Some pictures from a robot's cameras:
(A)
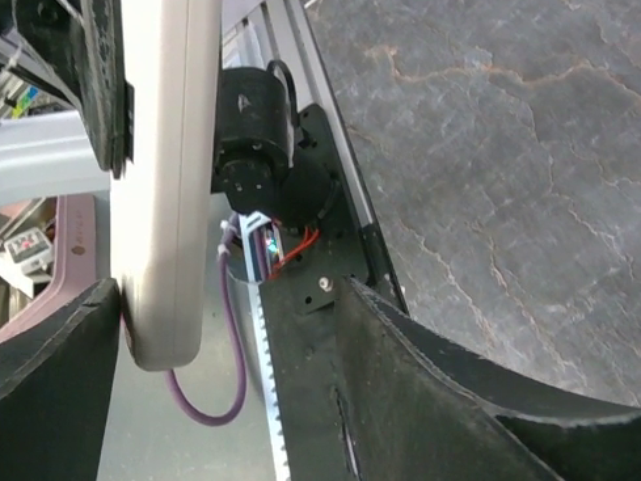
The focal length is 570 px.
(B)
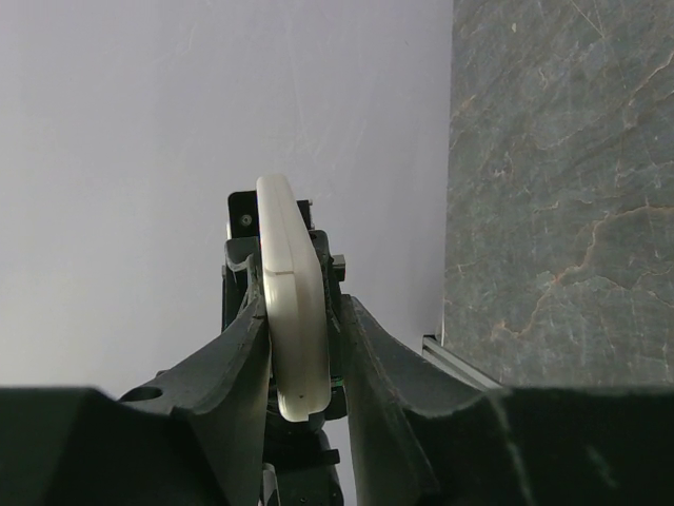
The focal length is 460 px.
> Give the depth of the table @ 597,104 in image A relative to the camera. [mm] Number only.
384
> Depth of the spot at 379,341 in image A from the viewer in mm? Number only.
103
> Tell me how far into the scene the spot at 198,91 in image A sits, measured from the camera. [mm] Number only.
109
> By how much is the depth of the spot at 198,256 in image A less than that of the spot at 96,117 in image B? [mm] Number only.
463
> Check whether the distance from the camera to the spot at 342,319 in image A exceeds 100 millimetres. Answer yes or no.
Yes
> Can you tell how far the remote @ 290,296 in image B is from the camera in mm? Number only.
125
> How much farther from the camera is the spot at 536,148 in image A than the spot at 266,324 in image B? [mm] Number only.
273
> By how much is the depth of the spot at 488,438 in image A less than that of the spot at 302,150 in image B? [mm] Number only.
583
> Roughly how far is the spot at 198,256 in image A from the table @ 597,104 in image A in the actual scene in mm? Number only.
339
